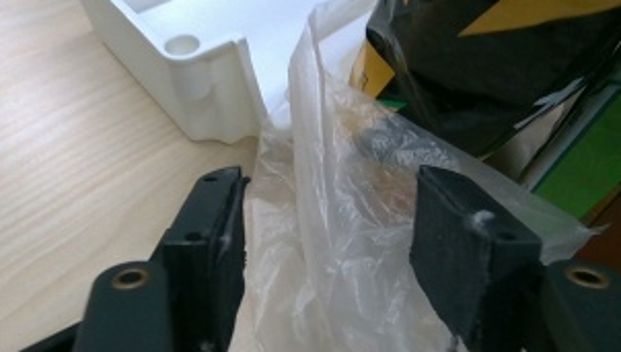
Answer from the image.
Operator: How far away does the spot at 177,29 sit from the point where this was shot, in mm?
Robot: 330
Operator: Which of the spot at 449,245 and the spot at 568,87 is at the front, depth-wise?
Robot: spot at 449,245
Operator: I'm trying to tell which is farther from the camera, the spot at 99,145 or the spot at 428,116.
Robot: spot at 99,145
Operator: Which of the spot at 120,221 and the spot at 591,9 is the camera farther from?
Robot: spot at 120,221
